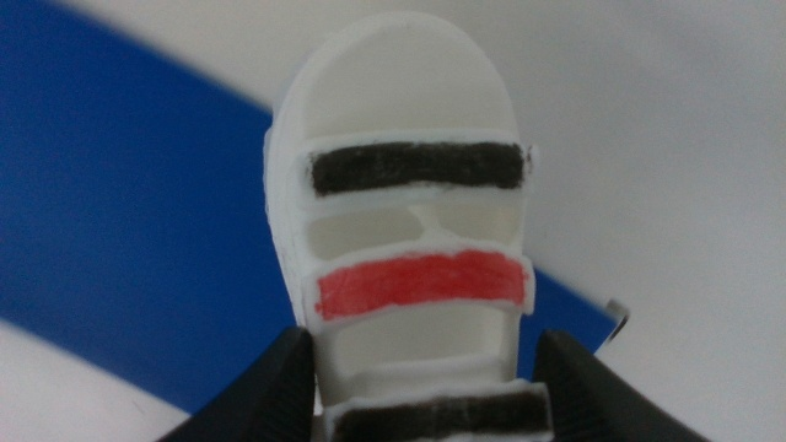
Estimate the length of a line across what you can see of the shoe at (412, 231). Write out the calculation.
Physical size ~ 7.7 cm
Edges: (273, 242), (523, 223)
Size in pixels = sqrt((523 - 273)**2 + (242 - 223)**2) = 251 px
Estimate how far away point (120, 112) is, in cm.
16.3
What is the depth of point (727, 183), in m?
0.171
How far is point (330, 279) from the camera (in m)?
0.100
